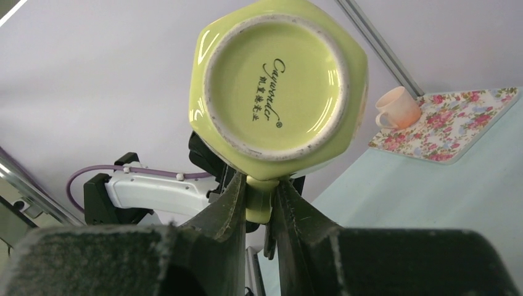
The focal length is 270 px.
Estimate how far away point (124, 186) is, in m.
0.385
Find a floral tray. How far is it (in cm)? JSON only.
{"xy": [460, 114], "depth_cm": 59.6}
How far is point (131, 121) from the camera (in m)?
0.760
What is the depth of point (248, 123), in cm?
9.1
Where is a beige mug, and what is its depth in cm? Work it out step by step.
Pixel: (396, 105)
Edges: (377, 123), (413, 99)
Size in pixels = √((413 − 377)² + (123 − 99)²) = 43 px
Real size ≈ 11.1 cm
Distance = focal length × real size ÷ size in pixels = 270 × 11.1 ÷ 43 = 69.7 cm
